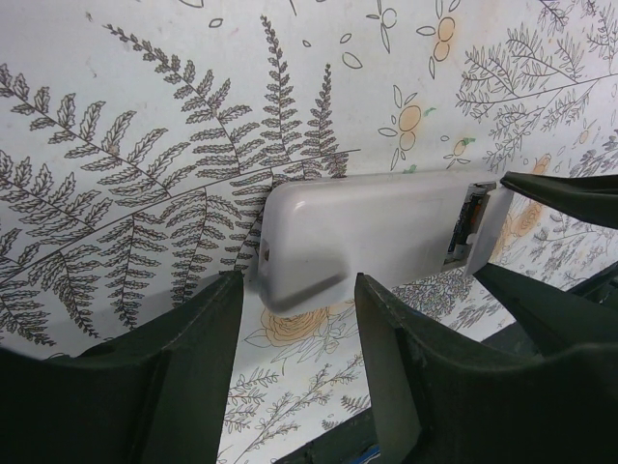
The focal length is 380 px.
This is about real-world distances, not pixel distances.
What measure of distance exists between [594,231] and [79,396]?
42.4 centimetres

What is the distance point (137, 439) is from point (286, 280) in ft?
0.270

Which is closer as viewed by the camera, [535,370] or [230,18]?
[535,370]

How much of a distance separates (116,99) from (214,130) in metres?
0.029

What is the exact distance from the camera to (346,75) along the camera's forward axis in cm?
13.7

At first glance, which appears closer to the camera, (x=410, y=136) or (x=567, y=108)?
(x=410, y=136)

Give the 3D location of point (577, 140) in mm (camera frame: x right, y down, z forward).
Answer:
(186, -64, 252)

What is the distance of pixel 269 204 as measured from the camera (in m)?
0.133

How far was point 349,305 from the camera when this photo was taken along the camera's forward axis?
0.197 metres

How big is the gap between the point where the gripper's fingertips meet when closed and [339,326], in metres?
0.064

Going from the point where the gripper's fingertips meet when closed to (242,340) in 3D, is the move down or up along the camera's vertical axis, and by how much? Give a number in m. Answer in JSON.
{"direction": "down", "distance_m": 0.029}

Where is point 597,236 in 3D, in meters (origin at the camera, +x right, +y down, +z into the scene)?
(0.281, 0.001, 0.355)

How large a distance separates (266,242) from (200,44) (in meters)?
0.066

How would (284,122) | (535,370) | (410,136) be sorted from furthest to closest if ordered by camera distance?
(410,136) > (284,122) > (535,370)

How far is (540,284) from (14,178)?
0.232 metres

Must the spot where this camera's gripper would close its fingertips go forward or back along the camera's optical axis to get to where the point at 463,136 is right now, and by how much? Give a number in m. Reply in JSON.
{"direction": "forward", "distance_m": 0.037}

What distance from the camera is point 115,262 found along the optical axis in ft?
0.400

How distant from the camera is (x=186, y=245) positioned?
13.3 cm

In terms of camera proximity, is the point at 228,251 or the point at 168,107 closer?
the point at 168,107

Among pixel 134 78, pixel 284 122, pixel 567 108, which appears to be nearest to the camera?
pixel 134 78

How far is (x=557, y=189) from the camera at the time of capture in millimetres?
166

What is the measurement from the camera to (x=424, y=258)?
182 millimetres

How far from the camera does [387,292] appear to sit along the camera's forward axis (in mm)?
116

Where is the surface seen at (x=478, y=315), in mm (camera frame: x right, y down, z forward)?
(136, 62, 290)

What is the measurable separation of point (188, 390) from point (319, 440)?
0.196 metres

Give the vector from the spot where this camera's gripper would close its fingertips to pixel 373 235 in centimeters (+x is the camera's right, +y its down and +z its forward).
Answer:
(3.0, -1.8, 0.5)

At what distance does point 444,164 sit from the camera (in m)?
0.188
